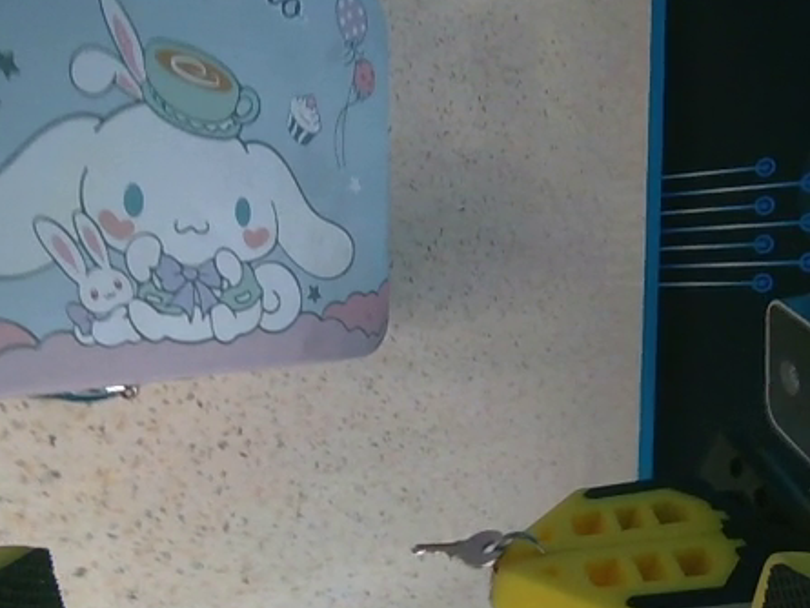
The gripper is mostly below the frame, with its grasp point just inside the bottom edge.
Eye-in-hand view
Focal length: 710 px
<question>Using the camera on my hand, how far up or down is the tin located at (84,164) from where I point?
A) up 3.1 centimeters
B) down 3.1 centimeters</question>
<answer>A) up 3.1 centimeters</answer>
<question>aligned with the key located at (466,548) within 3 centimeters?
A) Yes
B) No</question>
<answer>B) No</answer>
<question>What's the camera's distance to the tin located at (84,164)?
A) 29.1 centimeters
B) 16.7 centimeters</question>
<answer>B) 16.7 centimeters</answer>
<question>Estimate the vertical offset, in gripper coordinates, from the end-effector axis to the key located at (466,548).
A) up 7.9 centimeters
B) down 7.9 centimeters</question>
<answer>B) down 7.9 centimeters</answer>
